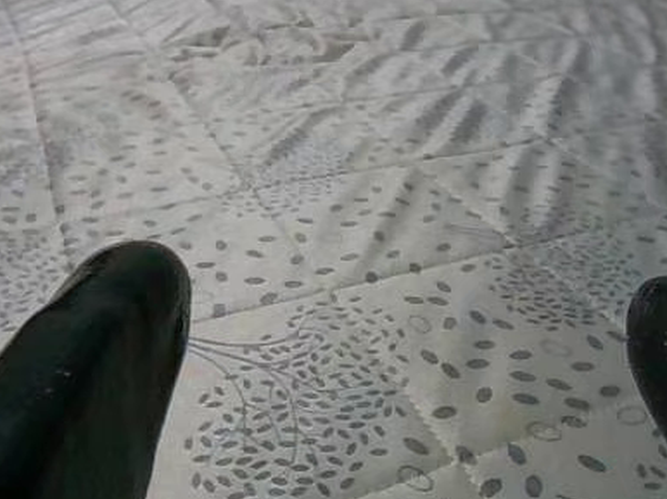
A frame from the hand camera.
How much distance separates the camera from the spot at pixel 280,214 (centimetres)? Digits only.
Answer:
36
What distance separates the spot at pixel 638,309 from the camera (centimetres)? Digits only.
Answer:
10
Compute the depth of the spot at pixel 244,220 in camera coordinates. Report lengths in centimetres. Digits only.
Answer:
36
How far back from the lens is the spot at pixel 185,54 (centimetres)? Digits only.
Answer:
59
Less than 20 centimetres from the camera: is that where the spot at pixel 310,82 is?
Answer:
No.
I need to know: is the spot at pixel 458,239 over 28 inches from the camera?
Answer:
No.
